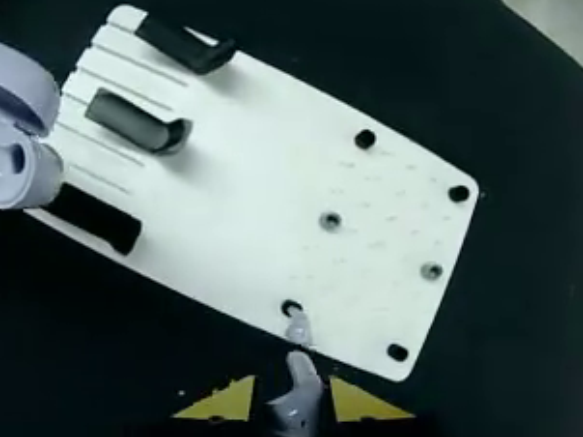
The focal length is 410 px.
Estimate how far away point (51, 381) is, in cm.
22.8
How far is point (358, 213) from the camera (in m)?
0.266
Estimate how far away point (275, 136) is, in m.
0.258
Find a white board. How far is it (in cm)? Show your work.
Pixel: (232, 209)
Edge pixels: (202, 303), (304, 86)
Span in pixels = sqrt((304 - 202)^2 + (303 - 86)^2) = 240 px
Real span: about 15.7 cm
Distance from the camera = focal length * real span / span in pixels = 410 * 15.7 / 240 = 26.8 cm
